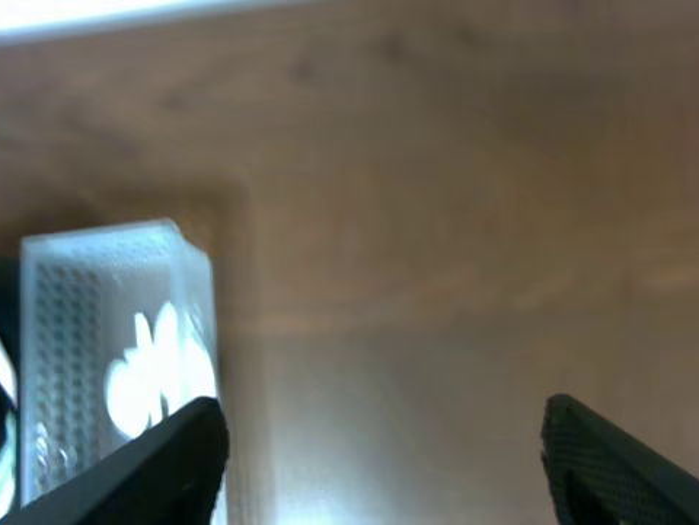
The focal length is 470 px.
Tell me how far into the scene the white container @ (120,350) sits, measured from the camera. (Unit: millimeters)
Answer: 447 mm.
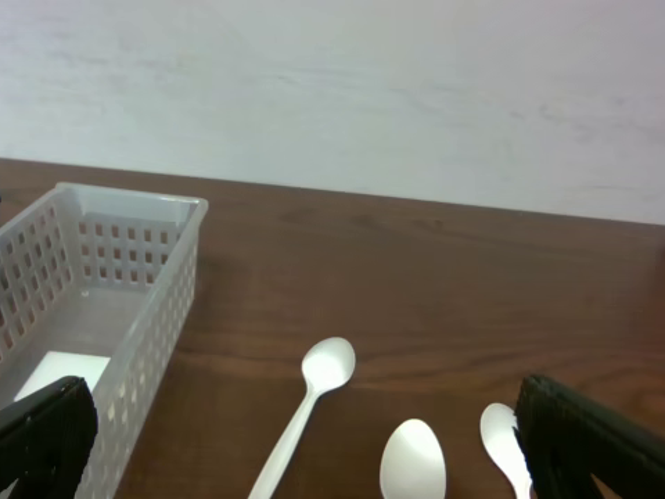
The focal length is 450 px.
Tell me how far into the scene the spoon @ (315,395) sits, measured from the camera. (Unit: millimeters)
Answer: 311 mm.
